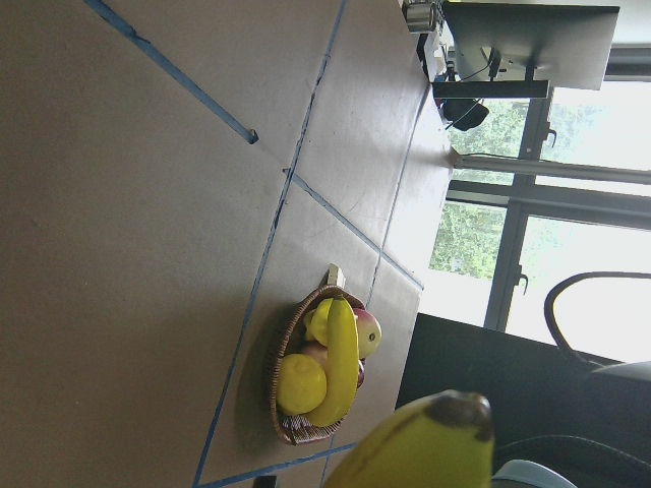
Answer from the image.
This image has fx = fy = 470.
Looking through the camera, pixel (145, 293) is about 16.9 inches away.
Looking through the camera, pixel (78, 63) is about 13.3 inches away.
Looking through the camera, pixel (67, 465) is about 15.2 inches away.
Looking through the camera, pixel (298, 176) is about 24.9 inches away.
Looking through the camera, pixel (420, 165) is about 43.3 inches away.
